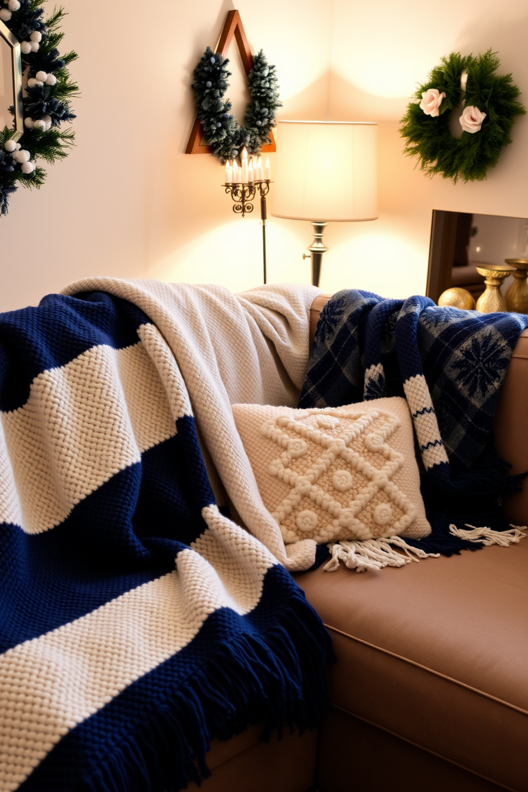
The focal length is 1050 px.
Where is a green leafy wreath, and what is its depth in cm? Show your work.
Pixel: (221, 107)
Edge pixels: (219, 52), (239, 158)
Size in the image = √((239 − 219)² + (158 − 52)²) = 108 px
Actual size ≈ 36.7 cm
Distance from the camera = focal length × actual size ÷ size in the image = 1050 × 36.7 ÷ 108 = 356.8 cm
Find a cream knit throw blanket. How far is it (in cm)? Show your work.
Pixel: (231, 374)
Edge pixels: (200, 287), (300, 569)
Size in the image = √((300 − 200)² + (569 − 287)²) = 299 px
Actual size ≈ 76.3 cm
Distance from the camera = focal length × actual size ÷ size in the image = 1050 × 76.3 ÷ 299 = 267.9 cm
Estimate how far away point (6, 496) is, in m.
2.230
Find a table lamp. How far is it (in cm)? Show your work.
Pixel: (326, 176)
Edge pixels: (313, 282), (333, 121)
Size in the image = √((333 − 313)² + (282 − 121)²) = 162 px
Actual size ≈ 56.0 cm
Distance from the camera = focal length × actual size ÷ size in the image = 1050 × 56.0 ÷ 162 = 363.0 cm
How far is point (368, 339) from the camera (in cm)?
271.0
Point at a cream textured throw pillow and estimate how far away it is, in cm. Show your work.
Pixel: (336, 470)
Edge pixels: (240, 436), (421, 496)
Size in the image = √((421 − 240)² + (496 − 436)²) = 191 px
Actual size ≈ 44.9 cm
Distance from the camera = focal length × actual size ÷ size in the image = 1050 × 44.9 ÷ 191 = 246.8 cm
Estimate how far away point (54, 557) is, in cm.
228.2
